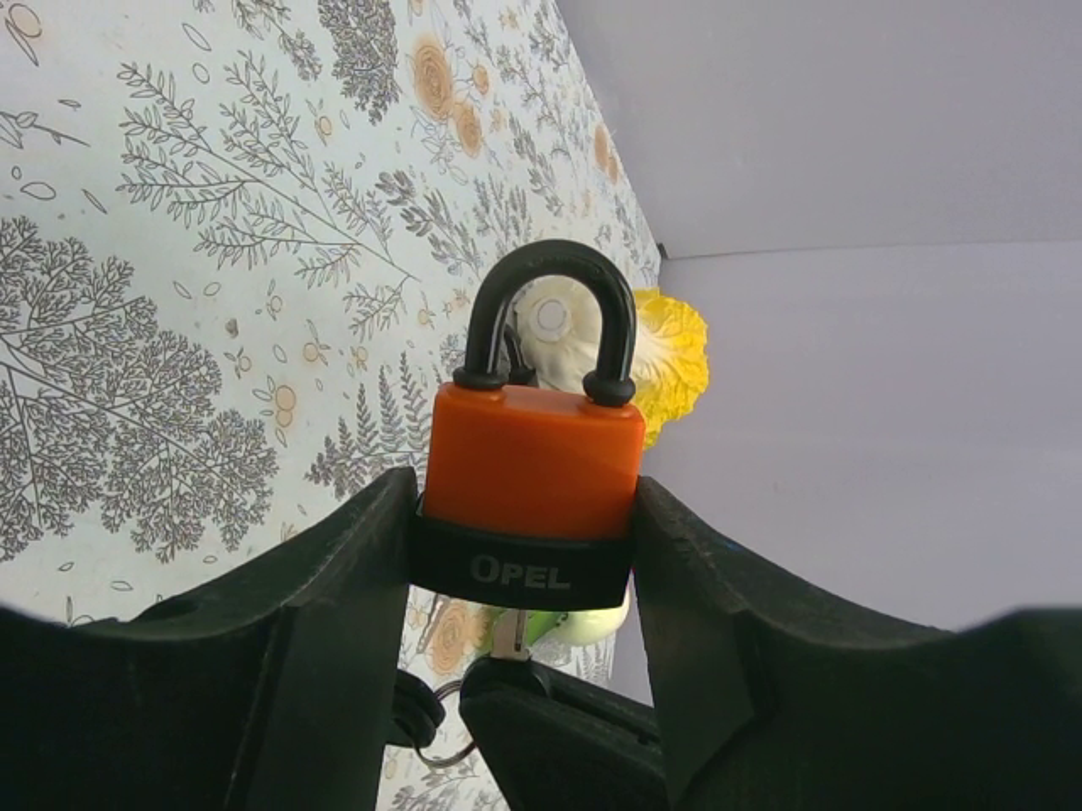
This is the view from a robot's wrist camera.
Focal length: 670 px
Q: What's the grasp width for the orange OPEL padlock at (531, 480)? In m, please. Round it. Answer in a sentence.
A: A gripper closing on the orange OPEL padlock at (531, 480) needs an opening of about 0.04 m.
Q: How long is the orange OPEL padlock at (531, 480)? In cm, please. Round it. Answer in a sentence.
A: At its longest, the orange OPEL padlock at (531, 480) measures roughly 7 cm.
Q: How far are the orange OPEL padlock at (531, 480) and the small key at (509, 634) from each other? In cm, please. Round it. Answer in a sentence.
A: Between the orange OPEL padlock at (531, 480) and the small key at (509, 634), the distance is 5 cm.
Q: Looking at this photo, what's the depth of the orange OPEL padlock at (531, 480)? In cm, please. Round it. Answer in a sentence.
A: The orange OPEL padlock at (531, 480) lies at roughly 12 cm from the camera.
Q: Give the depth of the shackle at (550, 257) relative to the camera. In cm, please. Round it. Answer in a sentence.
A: The z-distance from the camera to the shackle at (550, 257) is 12 cm.
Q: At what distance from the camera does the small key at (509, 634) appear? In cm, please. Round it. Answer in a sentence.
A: Relative to the camera, the small key at (509, 634) sits at a depth of 16 cm.
